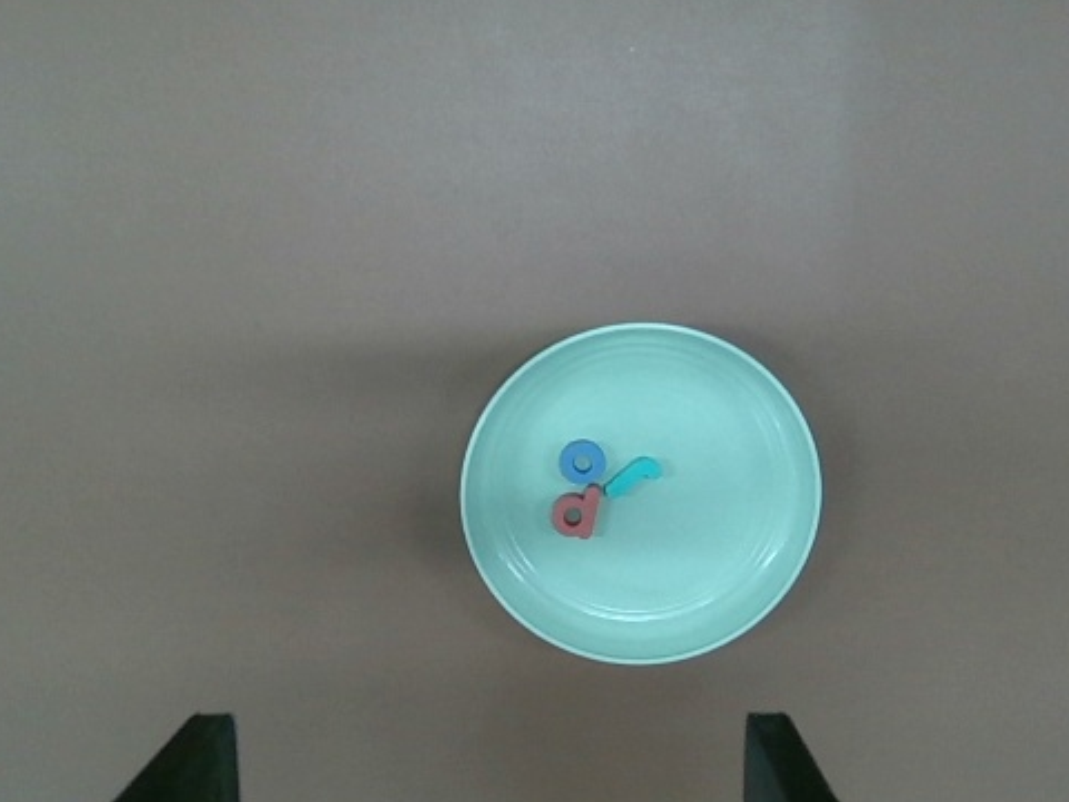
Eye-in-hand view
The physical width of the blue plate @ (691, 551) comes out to 197mm.
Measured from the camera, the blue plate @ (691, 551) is 501mm away.
